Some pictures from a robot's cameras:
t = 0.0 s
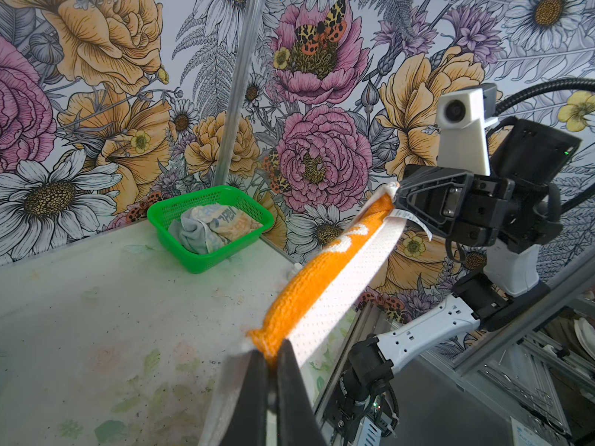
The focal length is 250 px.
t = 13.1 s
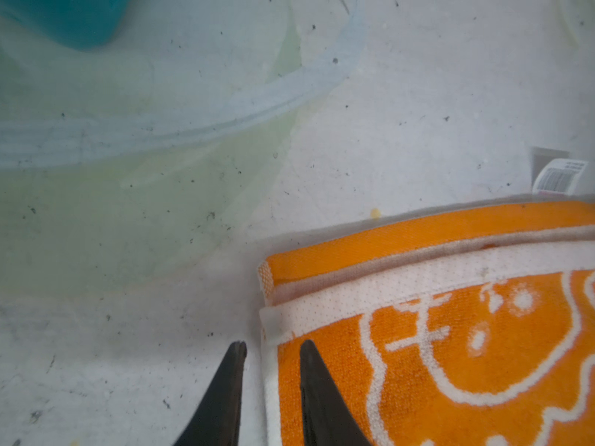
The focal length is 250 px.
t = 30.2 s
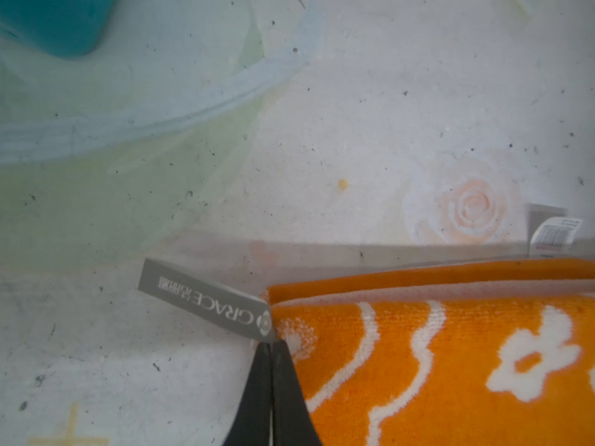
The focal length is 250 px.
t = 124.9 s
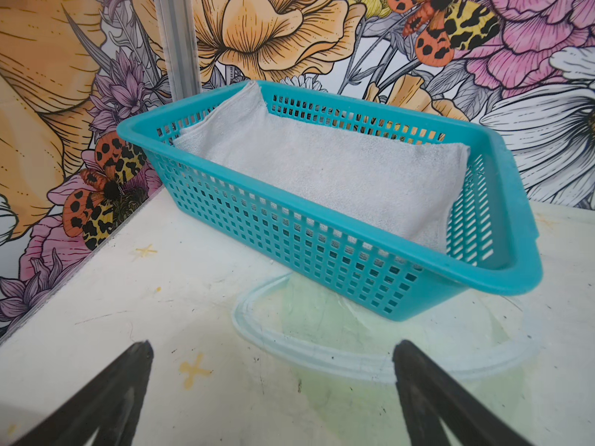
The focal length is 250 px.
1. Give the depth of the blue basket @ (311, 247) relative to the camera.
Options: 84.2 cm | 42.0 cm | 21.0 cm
21.0 cm
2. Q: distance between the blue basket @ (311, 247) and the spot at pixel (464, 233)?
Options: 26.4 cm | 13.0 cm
13.0 cm
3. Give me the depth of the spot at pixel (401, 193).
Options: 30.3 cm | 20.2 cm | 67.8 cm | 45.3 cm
30.3 cm
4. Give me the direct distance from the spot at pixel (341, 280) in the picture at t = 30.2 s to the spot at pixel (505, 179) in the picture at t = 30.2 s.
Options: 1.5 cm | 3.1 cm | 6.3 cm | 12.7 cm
12.7 cm
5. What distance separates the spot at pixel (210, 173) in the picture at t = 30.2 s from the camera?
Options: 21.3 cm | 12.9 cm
12.9 cm
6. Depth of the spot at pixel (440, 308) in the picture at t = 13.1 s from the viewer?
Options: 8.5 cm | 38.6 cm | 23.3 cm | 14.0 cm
14.0 cm
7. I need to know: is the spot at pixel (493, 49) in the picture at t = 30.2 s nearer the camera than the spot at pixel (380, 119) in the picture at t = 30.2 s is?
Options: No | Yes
No
